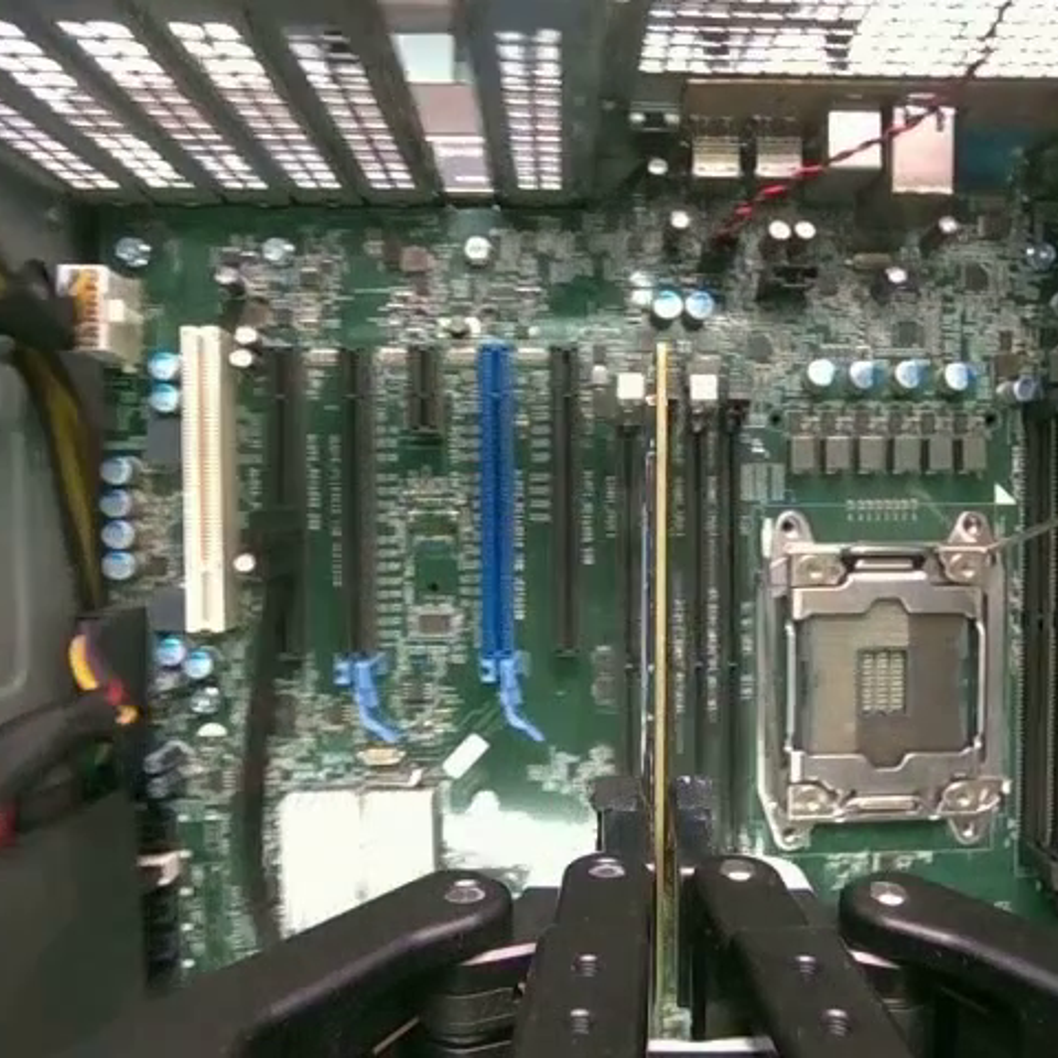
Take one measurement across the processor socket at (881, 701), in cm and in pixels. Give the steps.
True size ≈ 8.4 cm
Edges: (879, 546), (884, 821)
Apparent size = √((884 − 879)² + (821 − 546)²) = 275 px
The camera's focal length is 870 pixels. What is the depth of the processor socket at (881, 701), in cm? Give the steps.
Distance = focal length × true size / apparent size = 870 × 8.4 / 275 = 26.6 cm
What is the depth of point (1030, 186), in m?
0.26
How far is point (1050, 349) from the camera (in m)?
0.27
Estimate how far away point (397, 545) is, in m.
0.26
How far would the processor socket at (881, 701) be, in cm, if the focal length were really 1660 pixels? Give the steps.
Distance = focal length × true size / apparent size = 1660 × 8.4 / 275 = 50.7 cm
